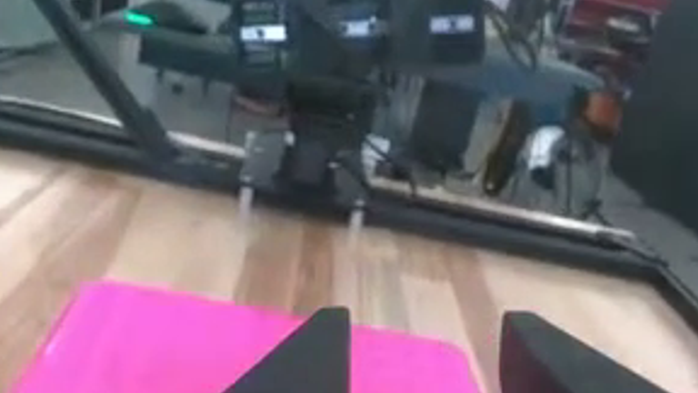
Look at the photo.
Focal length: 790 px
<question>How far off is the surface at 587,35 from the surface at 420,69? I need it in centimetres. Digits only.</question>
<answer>434.9</answer>
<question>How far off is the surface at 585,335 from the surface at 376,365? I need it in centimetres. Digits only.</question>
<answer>30.9</answer>
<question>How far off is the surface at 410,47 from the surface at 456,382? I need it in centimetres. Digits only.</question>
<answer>27.2</answer>
